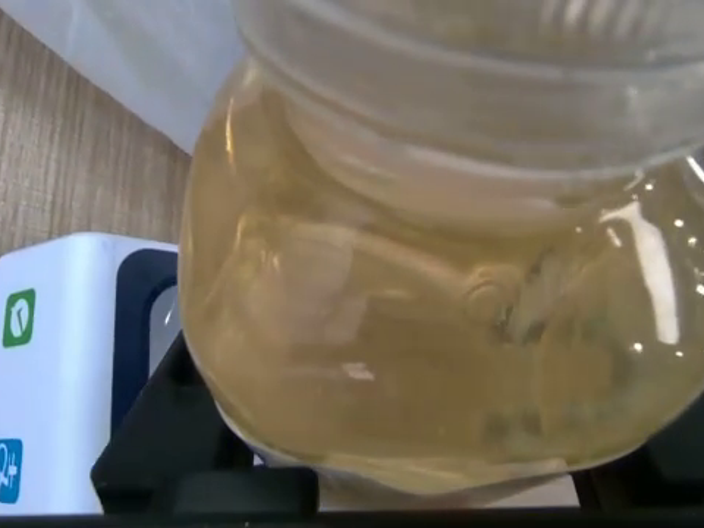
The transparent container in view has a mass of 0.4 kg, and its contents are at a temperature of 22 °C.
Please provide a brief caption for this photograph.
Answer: Close-up of a clear container with yellowish contents
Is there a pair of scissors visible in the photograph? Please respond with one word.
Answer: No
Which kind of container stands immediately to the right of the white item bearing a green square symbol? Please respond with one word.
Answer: Jar
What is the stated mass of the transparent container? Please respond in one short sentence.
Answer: The stated mass of the transparent container is 0.4 kg.
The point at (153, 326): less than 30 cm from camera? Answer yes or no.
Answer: Yes
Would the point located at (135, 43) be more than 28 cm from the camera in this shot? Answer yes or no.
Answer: No
